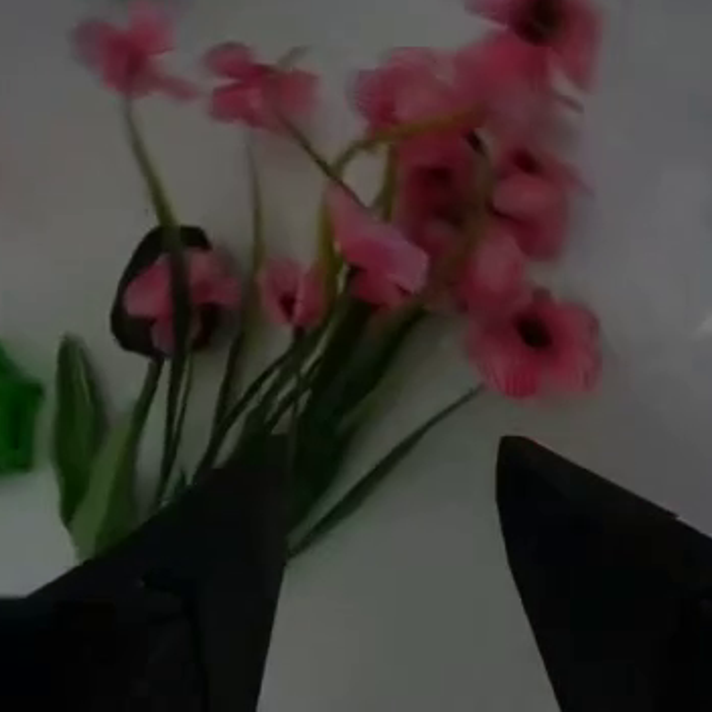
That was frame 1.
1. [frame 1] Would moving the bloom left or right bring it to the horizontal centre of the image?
Left
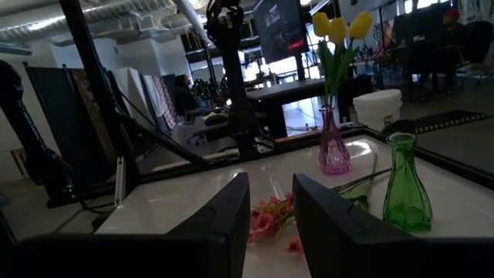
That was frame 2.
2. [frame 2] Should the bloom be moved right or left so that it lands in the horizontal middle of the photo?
Left
